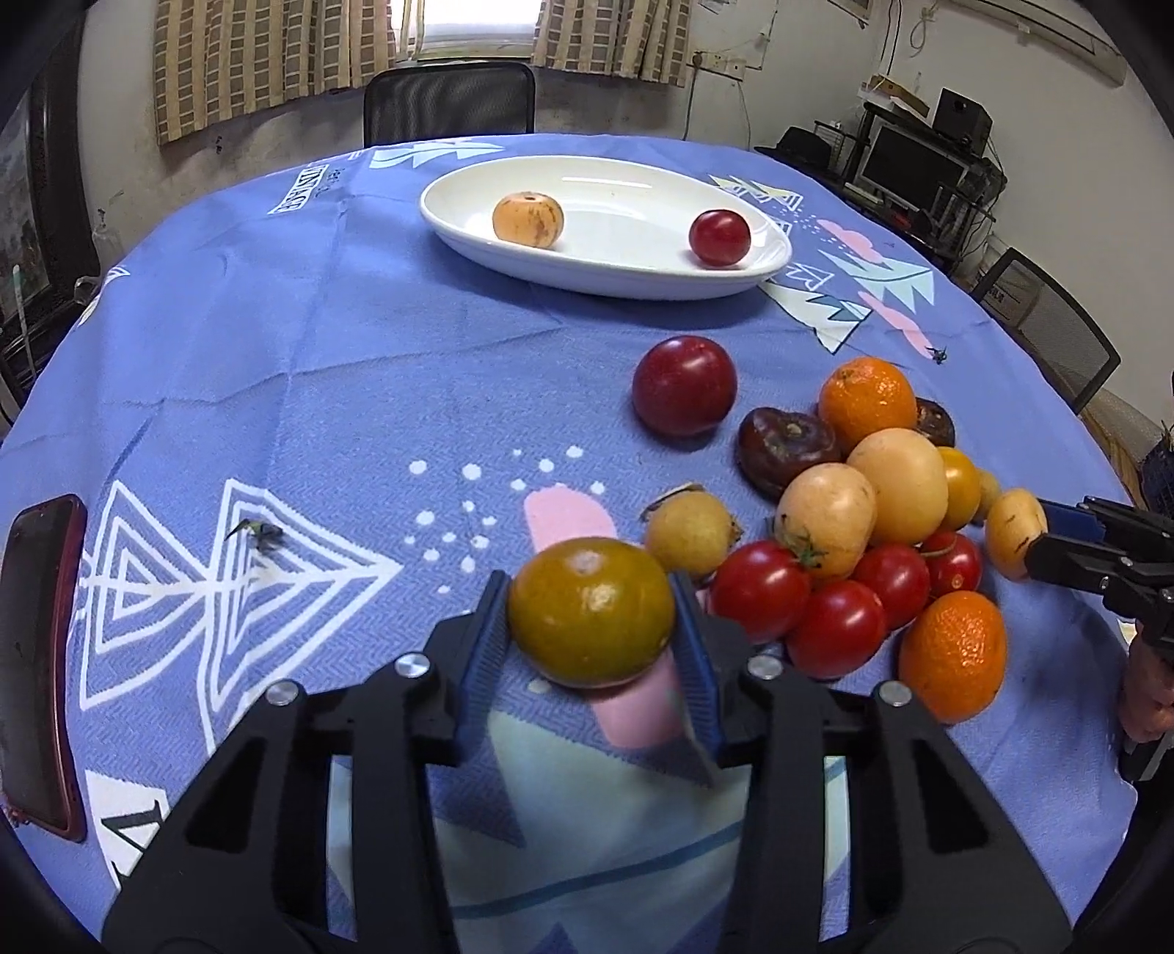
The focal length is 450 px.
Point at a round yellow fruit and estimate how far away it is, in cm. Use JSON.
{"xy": [593, 610], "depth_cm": 9.3}
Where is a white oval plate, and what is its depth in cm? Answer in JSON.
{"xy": [621, 243], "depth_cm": 28.2}
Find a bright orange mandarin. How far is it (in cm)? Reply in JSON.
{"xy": [866, 395], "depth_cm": 16.0}
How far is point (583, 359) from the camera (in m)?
0.20
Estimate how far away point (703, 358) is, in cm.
15.8
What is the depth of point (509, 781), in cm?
8.9
